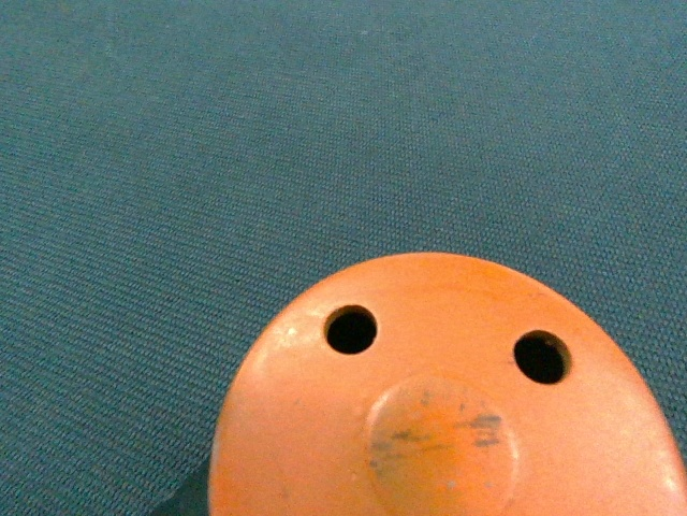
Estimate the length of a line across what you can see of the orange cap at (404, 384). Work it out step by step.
Actual size ≈ 6.5 cm
Edges: (232, 384), (645, 384)
Apparent size = 645 - 232 = 413 px
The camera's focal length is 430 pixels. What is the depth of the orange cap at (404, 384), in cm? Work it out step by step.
Distance = focal length · actual size / apparent size = 430 · 6.5 / 413 = 6.8 cm
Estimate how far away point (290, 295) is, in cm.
14.8
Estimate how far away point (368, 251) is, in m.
0.15
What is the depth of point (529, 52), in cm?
21.6
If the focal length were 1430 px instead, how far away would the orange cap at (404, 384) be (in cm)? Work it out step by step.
Distance = focal length · actual size / apparent size = 1430 · 6.5 / 413 = 22.5 cm
